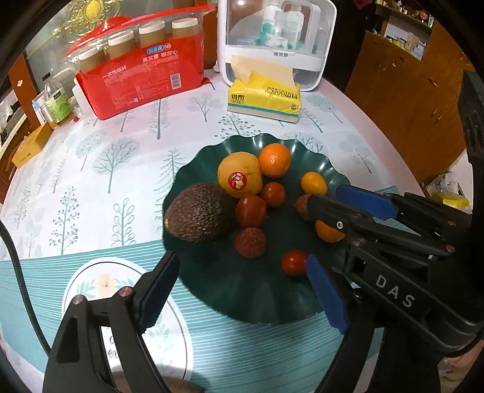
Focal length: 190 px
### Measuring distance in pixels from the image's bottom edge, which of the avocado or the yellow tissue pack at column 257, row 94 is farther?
the yellow tissue pack

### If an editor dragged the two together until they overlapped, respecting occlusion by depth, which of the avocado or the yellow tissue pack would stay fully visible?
the avocado

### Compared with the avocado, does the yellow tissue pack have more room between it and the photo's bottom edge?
yes

